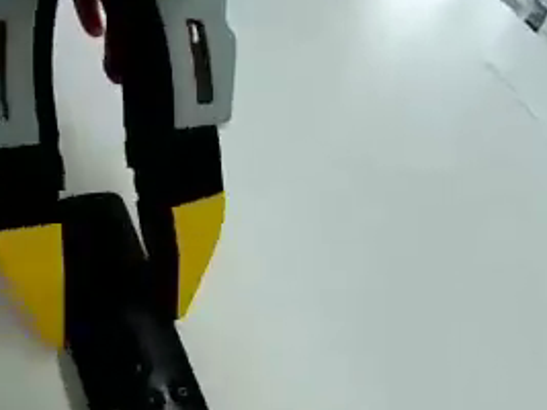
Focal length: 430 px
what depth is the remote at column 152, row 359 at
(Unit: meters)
0.131 meters
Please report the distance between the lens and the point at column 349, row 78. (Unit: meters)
0.317 meters
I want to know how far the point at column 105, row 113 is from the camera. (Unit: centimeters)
20.9 centimeters
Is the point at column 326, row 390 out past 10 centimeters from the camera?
Yes
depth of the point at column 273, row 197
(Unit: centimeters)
21.5 centimeters
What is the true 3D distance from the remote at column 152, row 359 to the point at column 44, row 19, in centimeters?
11.0 centimeters
